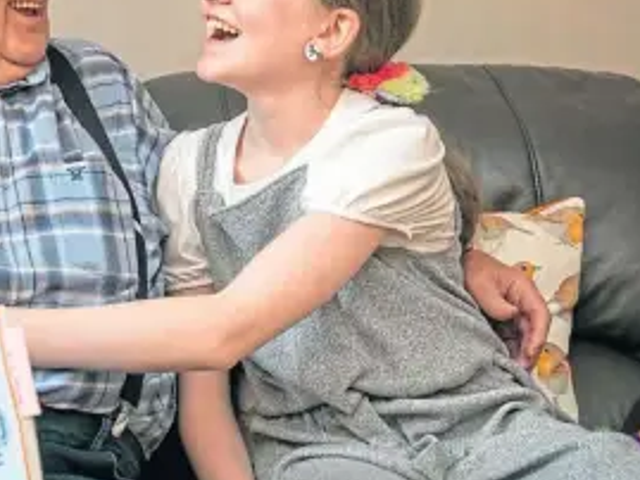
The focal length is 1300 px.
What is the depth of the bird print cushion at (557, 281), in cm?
175.5
